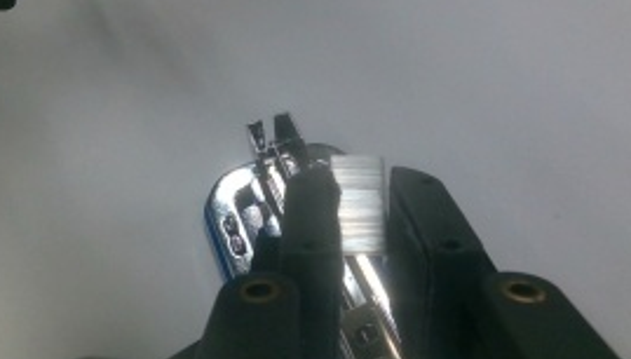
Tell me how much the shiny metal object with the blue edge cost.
I can't tell its price from the photo.
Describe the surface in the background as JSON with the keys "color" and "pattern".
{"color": "light grey", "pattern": "plain"}
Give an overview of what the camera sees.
Two dark gripper fingers reach in from the bottom of the view, with a small shiny silver block between them. Behind them is a shiny metal object with a blue edge, which looks like an opened stapler, and the rest of the view is a plain pale surface.
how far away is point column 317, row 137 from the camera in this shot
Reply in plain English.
Point column 317, row 137 sits about 211 mm away.
